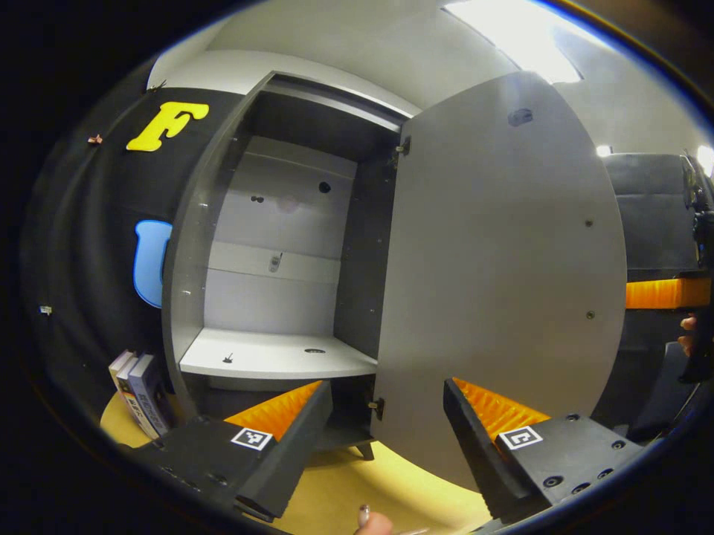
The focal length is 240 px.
How far is the spot at (398, 292) from me, looking through this camera (cm)? No need to be exact.
41 centimeters or so.
How far is the cabinet near (269, 246) from me, looking through this camera (cm)? No need to be exact.
61 centimeters or so.
How far is the spot at (326, 203) from me, looking through this camera (cm)? No need to be exact.
68 centimeters or so.
